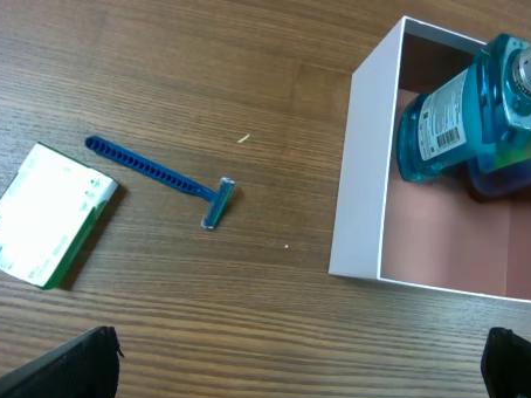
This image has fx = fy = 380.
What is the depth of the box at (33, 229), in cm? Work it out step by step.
Actual size: about 8.5 cm
Edges: (8, 273), (75, 160)
Size in pixels = sqrt((75 - 8)^2 + (273 - 160)^2) = 131 px
Distance = focal length * actual size / size in pixels = 380 * 8.5 / 131 = 24.7 cm
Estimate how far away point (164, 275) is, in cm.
29.4
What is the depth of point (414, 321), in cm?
34.3
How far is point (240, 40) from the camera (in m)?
0.334
